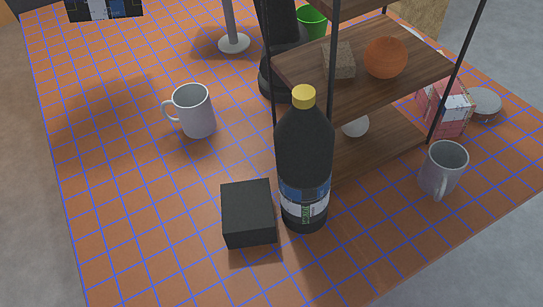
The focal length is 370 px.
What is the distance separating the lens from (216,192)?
0.757 metres

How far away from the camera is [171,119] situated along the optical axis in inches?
33.55

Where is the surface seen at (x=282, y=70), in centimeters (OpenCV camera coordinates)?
(2.0, -14.6, 66.0)

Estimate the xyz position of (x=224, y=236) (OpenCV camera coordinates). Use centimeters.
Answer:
(-8.0, 14.2, 63.7)

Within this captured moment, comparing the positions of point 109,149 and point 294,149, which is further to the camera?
point 109,149

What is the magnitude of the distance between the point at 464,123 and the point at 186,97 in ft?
1.962

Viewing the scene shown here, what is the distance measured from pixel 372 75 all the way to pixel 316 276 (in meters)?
0.352

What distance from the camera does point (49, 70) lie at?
1.050 m

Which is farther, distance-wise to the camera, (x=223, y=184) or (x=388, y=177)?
(x=388, y=177)

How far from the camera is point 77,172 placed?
0.816m

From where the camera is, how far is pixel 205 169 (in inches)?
31.35

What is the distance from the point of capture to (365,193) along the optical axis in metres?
0.732

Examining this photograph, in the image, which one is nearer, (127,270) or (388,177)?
(127,270)

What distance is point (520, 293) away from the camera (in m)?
1.189

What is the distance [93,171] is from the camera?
2.673ft

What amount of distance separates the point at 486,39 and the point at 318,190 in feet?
6.180

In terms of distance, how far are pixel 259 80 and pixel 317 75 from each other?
0.948 feet
